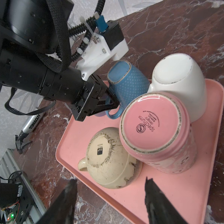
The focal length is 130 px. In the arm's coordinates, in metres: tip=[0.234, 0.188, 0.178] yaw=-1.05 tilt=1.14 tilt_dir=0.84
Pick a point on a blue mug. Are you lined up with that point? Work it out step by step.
Blue mug: pixel (128, 83)
Going straight down, the gripper lands at: (164, 192)
Gap right in the image ≈ -0.003 m
Gap up in the image ≈ 0.161 m
Image right, in the arm's axes = (cos(yaw), sin(yaw)) = (cos(-1.05), sin(-1.05)) = (0.498, -0.867)
Image up, in the arm's axes = (-sin(yaw), cos(yaw)) = (0.867, 0.498)
Move = gap right × image right + gap up × image up = -0.003 × (0.498, -0.867) + 0.161 × (0.867, 0.498) = (0.138, 0.083) m
New position = tip + move = (0.234, 0.188) + (0.138, 0.083) = (0.372, 0.271) m
Length of the move = √(0.138² + 0.083²) = 0.161 m
Lined up (within 0.02 m)? 0.161 ≥ 0.02, so no
